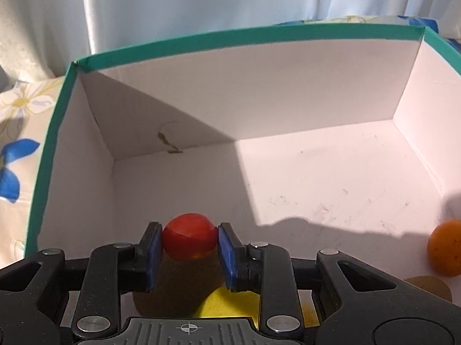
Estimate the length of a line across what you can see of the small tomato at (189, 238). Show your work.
True size ≈ 2.0 cm
Endpoints: (187, 213), (192, 259)
Apparent size = √((192 - 187)² + (259 - 213)²) = 46 px
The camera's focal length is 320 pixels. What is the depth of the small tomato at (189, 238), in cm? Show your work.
Depth = focal length × true size / apparent size = 320 × 2.0 / 46 = 13.9 cm
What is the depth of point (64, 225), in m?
0.153
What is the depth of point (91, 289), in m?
0.073
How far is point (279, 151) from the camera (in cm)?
26.6
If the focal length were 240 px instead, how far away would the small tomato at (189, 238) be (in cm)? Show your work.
Depth = focal length × true size / apparent size = 240 × 2.0 / 46 = 10.4 cm
